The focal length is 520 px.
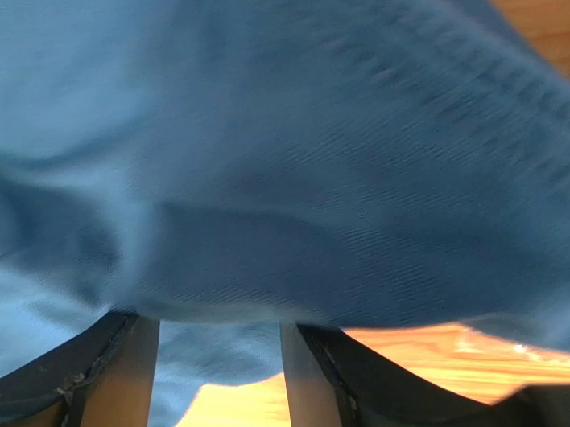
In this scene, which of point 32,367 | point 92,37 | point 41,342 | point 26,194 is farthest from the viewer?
point 41,342

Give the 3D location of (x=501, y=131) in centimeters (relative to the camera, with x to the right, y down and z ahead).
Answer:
(4.0, -1.5, 10.4)

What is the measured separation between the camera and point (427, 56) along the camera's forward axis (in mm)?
99

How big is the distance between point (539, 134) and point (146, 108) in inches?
3.07

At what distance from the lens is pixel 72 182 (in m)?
0.12

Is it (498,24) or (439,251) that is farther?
(439,251)

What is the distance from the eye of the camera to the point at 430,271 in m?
0.12

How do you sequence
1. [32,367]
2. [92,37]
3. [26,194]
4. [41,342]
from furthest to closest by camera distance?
[41,342] > [26,194] > [92,37] > [32,367]

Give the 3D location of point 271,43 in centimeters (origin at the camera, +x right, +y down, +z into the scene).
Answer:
(-0.3, -3.2, 10.0)

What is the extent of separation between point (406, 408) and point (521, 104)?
0.06 meters

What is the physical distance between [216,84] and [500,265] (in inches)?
2.85

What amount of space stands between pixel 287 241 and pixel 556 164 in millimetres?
56

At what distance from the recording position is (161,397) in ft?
0.63

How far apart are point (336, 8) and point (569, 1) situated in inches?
1.52

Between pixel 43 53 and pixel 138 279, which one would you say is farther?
pixel 138 279

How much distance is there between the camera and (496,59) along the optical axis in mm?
98

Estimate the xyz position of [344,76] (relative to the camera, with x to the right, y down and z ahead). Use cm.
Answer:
(1.1, -2.6, 10.2)

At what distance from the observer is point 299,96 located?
0.347 feet

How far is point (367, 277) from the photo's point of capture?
0.399 ft

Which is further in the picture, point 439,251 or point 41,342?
point 41,342

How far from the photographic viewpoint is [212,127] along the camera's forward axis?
0.366ft

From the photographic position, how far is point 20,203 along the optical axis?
131 millimetres
